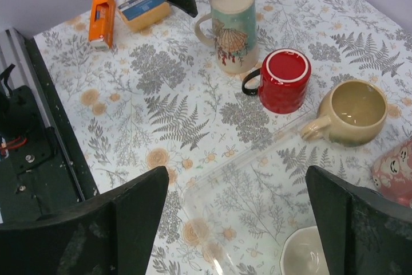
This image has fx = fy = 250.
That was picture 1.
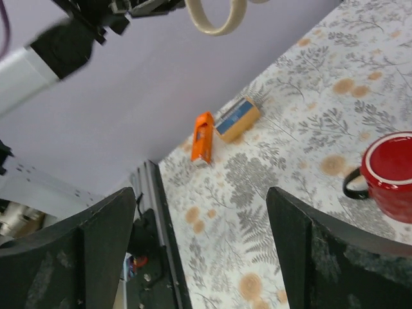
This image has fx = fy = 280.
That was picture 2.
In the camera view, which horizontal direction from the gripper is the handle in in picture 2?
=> right
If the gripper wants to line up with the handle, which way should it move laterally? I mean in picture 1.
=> right
